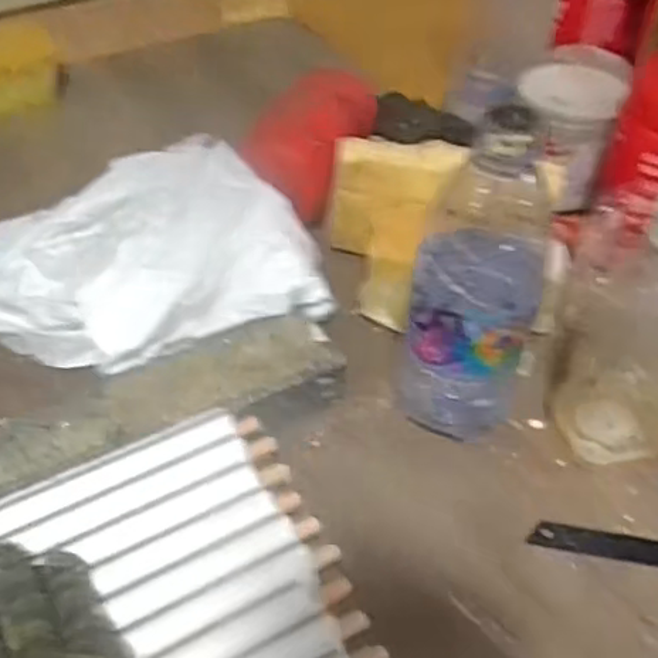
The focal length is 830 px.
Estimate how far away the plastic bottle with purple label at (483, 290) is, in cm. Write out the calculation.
Edge pixels: (500, 104), (459, 439)
True size ~ 17.7 cm
Size in pixels = sqrt((500 - 459)**2 + (439 - 104)**2) = 337 px
Distance = focal length * true size / size in pixels = 830 * 17.7 / 337 = 43.6 cm
